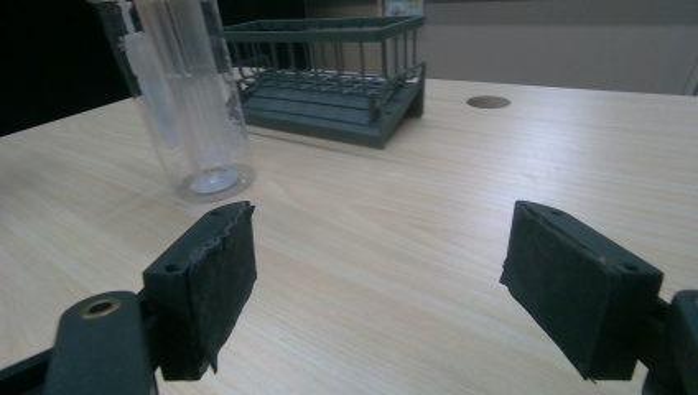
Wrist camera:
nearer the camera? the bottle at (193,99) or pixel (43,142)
The bottle at (193,99) is closer to the camera.
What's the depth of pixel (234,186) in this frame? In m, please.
It's about 0.292 m away.
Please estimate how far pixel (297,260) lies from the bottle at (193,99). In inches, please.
Approximately 5.2 in.
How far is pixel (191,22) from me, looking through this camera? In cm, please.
Roughly 22.6 cm.
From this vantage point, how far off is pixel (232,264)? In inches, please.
Close to 3.2 in.
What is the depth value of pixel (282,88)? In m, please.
Maybe 0.459 m.
